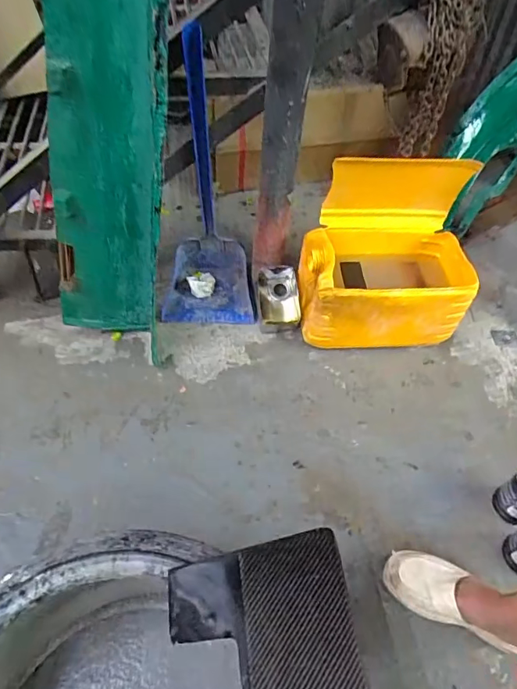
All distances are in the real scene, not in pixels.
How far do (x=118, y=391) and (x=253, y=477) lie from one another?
16.10 inches

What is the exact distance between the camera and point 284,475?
1.048 m

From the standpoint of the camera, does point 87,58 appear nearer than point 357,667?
No

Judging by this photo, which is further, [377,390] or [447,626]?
[377,390]

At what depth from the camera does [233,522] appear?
956 millimetres

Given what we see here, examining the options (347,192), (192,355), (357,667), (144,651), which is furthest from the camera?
(192,355)

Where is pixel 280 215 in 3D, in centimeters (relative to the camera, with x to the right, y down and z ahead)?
(5.8, -33.8, 124.6)

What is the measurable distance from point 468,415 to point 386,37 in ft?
2.874

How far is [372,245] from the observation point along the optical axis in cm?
129.5

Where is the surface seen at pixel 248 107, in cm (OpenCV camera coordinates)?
(-2.3, -56.8, 114.1)

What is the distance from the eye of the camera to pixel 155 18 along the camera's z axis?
87.5 cm

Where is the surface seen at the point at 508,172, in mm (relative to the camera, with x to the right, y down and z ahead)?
(755, -519, 1436)

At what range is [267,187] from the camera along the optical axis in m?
1.169

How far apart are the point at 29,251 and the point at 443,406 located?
1194 millimetres

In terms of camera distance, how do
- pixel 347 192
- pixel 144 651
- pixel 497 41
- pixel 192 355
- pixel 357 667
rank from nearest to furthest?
1. pixel 357 667
2. pixel 144 651
3. pixel 347 192
4. pixel 192 355
5. pixel 497 41

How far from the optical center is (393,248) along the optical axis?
130.2cm

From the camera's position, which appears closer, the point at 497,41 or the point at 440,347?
the point at 440,347

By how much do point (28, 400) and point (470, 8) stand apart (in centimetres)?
128.9

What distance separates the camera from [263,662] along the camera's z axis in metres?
0.615

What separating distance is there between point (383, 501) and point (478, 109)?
1111mm

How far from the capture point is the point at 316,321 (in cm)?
118.7

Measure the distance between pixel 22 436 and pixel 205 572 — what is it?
2.147 feet

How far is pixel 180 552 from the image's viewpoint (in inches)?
28.12
